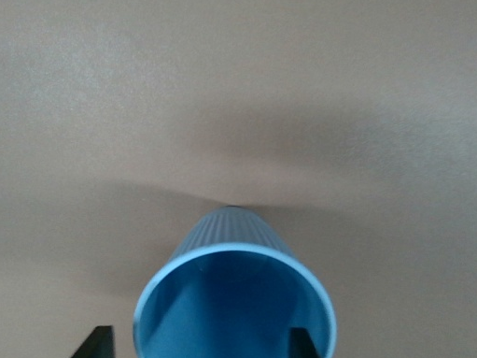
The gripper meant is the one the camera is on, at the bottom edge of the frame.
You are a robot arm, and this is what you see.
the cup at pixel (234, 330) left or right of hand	right
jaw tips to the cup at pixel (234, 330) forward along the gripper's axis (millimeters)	35
